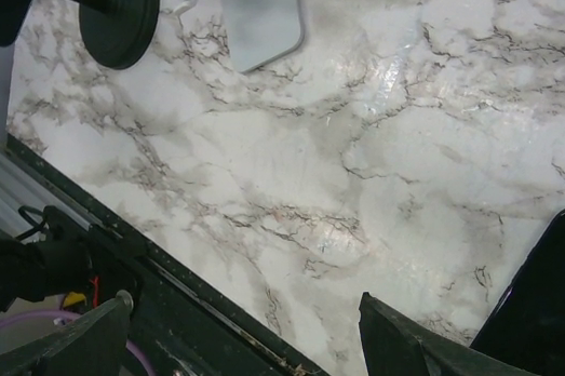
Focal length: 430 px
Query: Would panning the wrist camera slightly right bring the black stand near (119, 18) nearer the image centre?
Result: no
Query: Is a right pan the correct fix for the phone near (543, 329) being off-centre?
Result: yes
